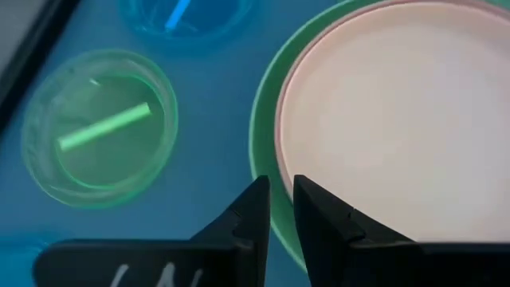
Input: Distance of the pale pink plate at column 398, row 119 from the gripper fingertips? Use cm.
Output: 13.4
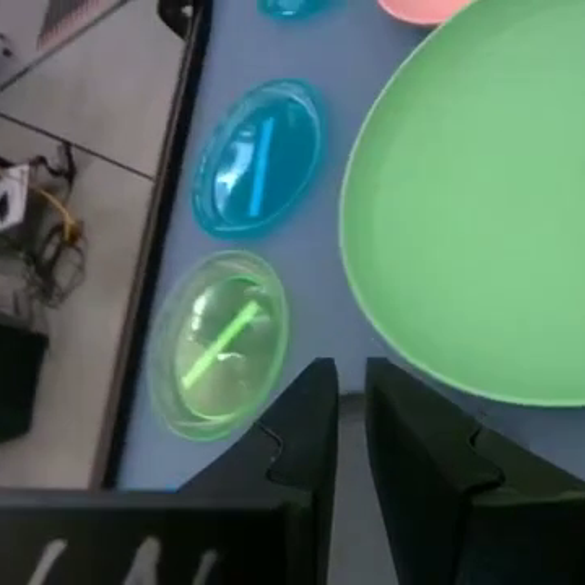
Input: Distance of the small translucent plates at column 218, row 340 from the gripper fingertips? Use cm.
Output: 35.0
